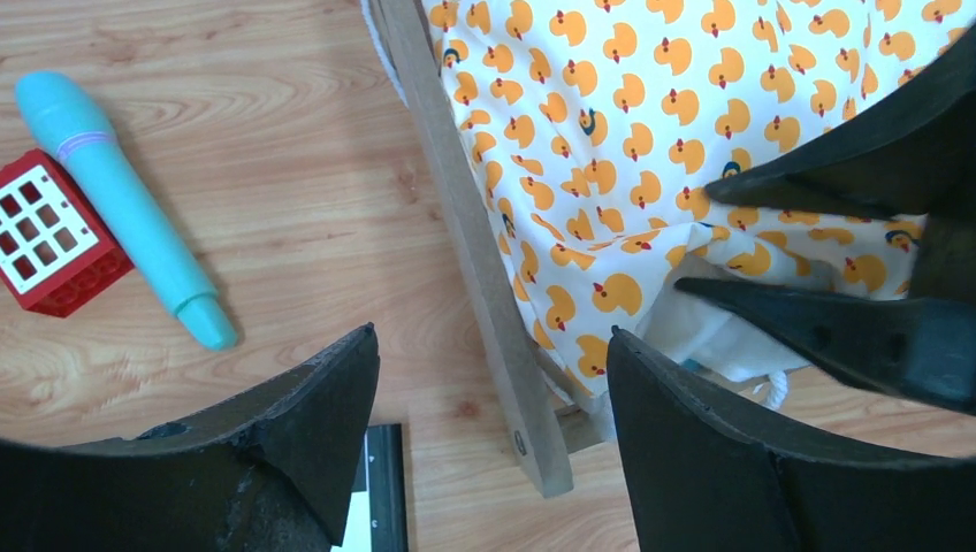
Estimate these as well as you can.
**Question:** If the arm jogs its gripper a bit to the left in the camera image, does that move it toward or away from the red block @ (62, 255)?
(a) toward
(b) away from
**Answer:** (a)

**Question:** The red block @ (62, 255) sits toward which compass direction, east or west, if this photo was taken with the camera level and looking north?
(a) west
(b) east
**Answer:** (a)

